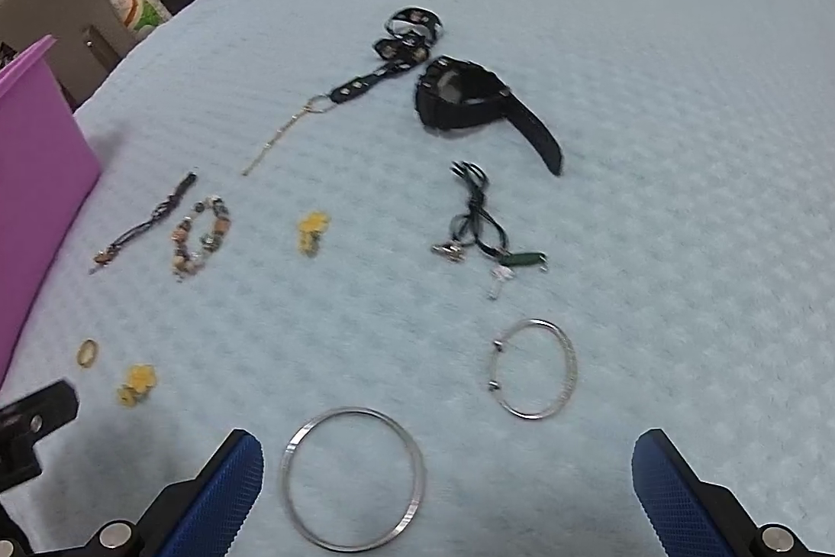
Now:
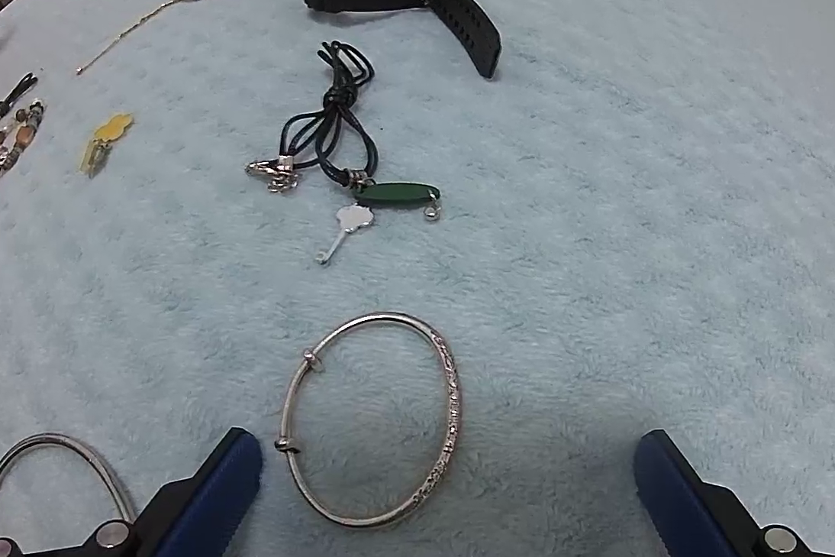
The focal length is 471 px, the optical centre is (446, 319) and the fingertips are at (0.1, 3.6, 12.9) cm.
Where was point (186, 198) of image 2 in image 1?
[399, 269]
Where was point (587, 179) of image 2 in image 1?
[621, 235]
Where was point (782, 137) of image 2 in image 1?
[750, 176]
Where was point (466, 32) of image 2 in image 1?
[538, 141]
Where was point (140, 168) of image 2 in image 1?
[355, 251]
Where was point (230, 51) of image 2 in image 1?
[382, 163]
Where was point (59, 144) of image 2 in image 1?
[266, 232]
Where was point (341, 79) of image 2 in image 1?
[474, 190]
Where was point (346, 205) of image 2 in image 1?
[496, 267]
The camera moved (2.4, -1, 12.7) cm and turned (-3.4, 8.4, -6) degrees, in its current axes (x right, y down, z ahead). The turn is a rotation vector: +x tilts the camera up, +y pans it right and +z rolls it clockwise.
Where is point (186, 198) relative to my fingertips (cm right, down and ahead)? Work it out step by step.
In image 1: (399, 269)
Lens distortion: too large to triangulate
Depth ~ 13.7 cm
Right of the camera ~ -8.7 cm
Down from the camera ~ -4.1 cm
Offset = (right, down, depth) - fingertips = (-8.7, -4.1, 13.7) - (0.1, 3.6, 12.9) = (-8.8, -7.7, 0.8) cm
Between the fingers? no
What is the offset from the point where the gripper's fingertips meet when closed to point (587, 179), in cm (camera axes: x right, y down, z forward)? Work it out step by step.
In image 1: (621, 235)
Lens distortion: small
Without the rotation = (621, 235) rotated by (3.4, -8.4, 6) degrees = (556, 225)
Disparity in y = 225 - 179 = 46 px
Pixels from centre = 225 - 319 = -94 px
Depth = (focal length * move down - pixels from centre * move ahead) / disparity = (471 * (-1) - (-94) * 12.7) / 46 = (-471 - (-1193.8)) / 46 = 722.8 / 46 = 15.7 cm
Right of the camera ~ 5.0 cm
Down from the camera ~ -4.9 cm
Offset = (right, down, depth) - fingertips = (5.0, -4.9, 15.7) - (0.1, 3.6, 12.9) = (4.9, -8.5, 2.8) cm
Between the fingers? no
